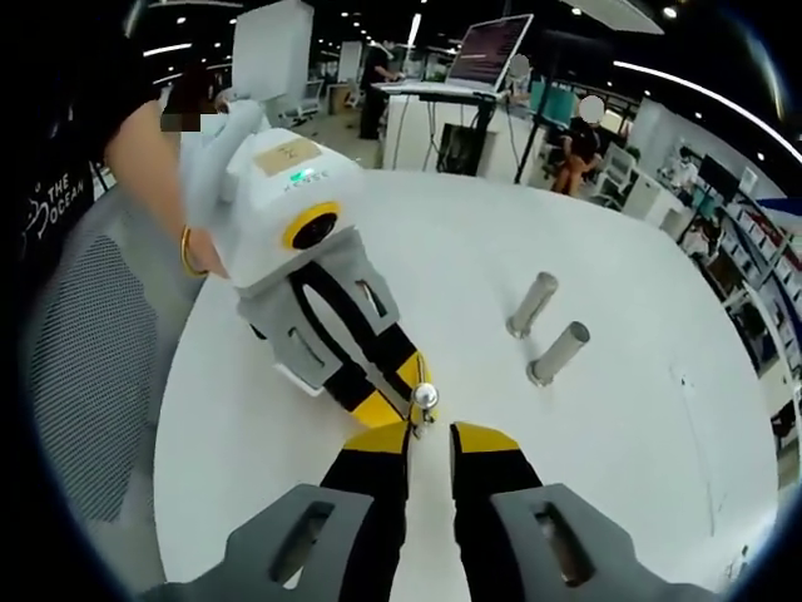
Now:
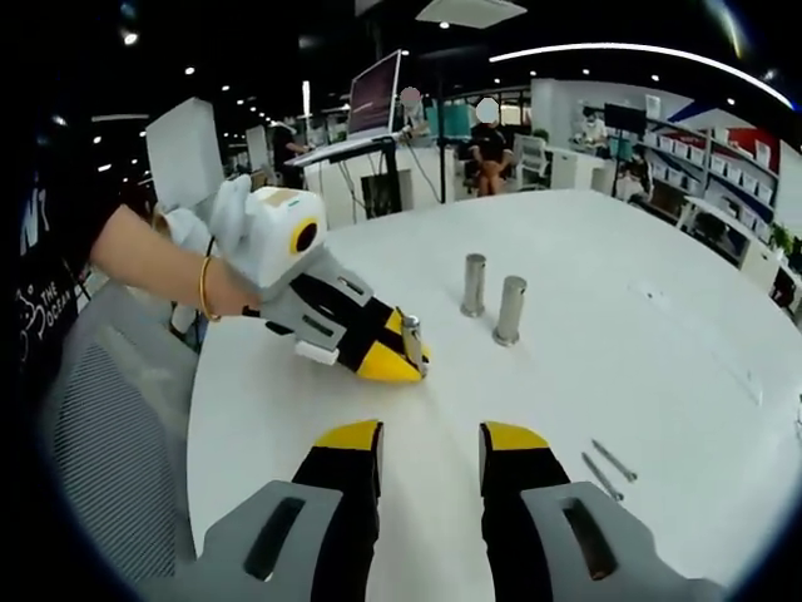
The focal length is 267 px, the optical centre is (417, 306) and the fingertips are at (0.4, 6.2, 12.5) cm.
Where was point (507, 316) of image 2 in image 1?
[552, 359]
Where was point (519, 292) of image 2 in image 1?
[577, 343]
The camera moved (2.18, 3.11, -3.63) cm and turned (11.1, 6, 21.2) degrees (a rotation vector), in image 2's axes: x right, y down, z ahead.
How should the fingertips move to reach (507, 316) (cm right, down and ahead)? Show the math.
Match in image 1: (552, 359)
Lens distortion: significant, but it mostly cancels in the depth
With the camera's turn undone = (552, 359) rotated by (-11.1, -6, -21.2) degrees = (543, 362)
Disparity in y = 362 − 316 = 46 px
Pixels from centre = 362 − 306 = 56 px
Depth = (focal length × move down − pixels from centre × move ahead) ÷ disparity = (267 × 3.11 − 56 × (-3.63)) ÷ 46 = (830.37 − (-203.28)) ÷ 46 = 1033.65 ÷ 46 = 22.5 cm
Right of the camera ≈ 7.8 cm
Down from the camera ≈ 0.9 cm
Offset = (right, down, depth) − fingertips = (7.8, 0.9, 22.5) − (0.4, 6.2, 12.5) = (7.4, -5.3, 10.0) cm
Is that point where the fingertips would close? no
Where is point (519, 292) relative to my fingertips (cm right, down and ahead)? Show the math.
Match in image 1: (577, 343)
Lens distortion: significant, but it mostly cancels in the depth
With the camera's turn undone = (577, 343) rotated by (-11.1, -6, -21.2) degrees = (556, 338)
Disparity in y = 338 − 292 = 46 px
Pixels from centre = 338 − 306 = 32 px
Depth = (focal length × move down − pixels from centre × move ahead) ÷ disparity = (267 × 3.11 − 32 × (-3.63)) ÷ 46 = (830.37 − (-116.16)) ÷ 46 = 946.53 ÷ 46 = 20.6 cm
Right of the camera ≈ 8.3 cm
Down from the camera ≈ -1.1 cm
Offset = (right, down, depth) − fingertips = (8.3, -1.1, 20.6) − (0.4, 6.2, 12.5) = (7.9, -7.3, 8.1) cm
Is that point where the fingertips would close? no
